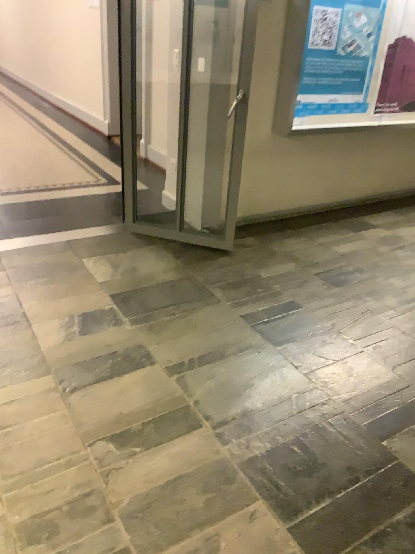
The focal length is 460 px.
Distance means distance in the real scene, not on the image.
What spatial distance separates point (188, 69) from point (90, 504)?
2.47 meters

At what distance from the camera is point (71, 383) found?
202 cm

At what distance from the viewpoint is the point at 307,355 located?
7.64ft

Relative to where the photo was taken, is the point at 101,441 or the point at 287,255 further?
the point at 287,255

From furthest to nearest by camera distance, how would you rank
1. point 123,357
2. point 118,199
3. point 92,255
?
point 118,199, point 92,255, point 123,357

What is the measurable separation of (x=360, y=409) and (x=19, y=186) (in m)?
3.48

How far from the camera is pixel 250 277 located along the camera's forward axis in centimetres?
303

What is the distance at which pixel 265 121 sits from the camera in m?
3.45

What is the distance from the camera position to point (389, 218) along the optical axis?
13.8 feet

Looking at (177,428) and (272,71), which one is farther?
(272,71)

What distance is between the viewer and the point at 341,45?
3.53 m

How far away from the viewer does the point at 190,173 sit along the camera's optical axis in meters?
3.37

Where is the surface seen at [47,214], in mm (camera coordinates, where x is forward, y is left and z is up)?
(3635, 1257, 448)

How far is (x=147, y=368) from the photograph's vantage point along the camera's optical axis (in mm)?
2143

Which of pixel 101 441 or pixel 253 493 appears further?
pixel 101 441

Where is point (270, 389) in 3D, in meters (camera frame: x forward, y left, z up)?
(2.08, -0.29, -0.53)

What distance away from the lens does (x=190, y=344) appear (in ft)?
7.62

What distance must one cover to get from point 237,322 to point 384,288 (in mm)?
1100

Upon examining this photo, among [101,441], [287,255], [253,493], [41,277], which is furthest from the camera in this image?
[287,255]

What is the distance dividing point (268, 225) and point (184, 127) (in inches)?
47.2

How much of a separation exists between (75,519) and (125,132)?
8.90 feet

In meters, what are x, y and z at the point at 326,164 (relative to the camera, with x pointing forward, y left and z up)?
(4.06, -1.06, 0.94)

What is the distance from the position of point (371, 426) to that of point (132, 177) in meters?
2.52
